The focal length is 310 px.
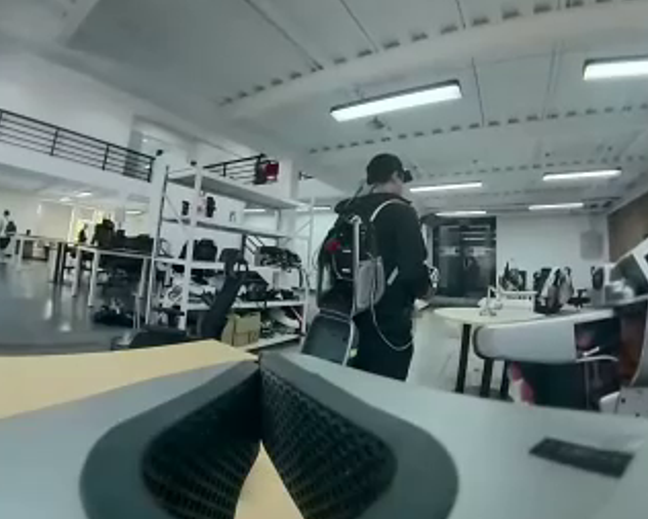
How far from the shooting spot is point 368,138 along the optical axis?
159.56 inches

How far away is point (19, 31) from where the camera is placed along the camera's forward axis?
3.814 ft

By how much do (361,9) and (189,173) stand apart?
76.63 inches

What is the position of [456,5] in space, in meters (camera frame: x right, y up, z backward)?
(0.987, 1.646, -1.665)

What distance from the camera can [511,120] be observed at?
3.306m

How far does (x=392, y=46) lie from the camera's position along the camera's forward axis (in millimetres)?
2149

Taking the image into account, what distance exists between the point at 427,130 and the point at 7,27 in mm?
4438

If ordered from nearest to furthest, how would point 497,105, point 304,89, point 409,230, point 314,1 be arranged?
point 409,230, point 314,1, point 304,89, point 497,105

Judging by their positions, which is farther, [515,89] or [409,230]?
[515,89]

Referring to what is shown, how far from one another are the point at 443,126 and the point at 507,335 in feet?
13.116

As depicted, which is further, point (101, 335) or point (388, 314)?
point (101, 335)

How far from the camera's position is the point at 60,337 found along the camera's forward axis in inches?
73.90

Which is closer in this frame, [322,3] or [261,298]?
[322,3]

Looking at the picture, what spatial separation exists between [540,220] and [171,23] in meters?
6.792

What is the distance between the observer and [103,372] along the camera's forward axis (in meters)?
0.708

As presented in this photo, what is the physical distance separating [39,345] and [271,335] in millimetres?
2294

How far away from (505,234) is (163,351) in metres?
6.694

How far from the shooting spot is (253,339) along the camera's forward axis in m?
3.109

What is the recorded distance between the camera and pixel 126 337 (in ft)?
7.393

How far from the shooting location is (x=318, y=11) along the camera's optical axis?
1.747m

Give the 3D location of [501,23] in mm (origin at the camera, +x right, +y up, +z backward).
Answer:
(1365, 1597, -1769)

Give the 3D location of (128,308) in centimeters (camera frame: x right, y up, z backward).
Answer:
(-186.6, -53.9, -263.4)

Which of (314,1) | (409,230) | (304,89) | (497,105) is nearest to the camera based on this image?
(409,230)
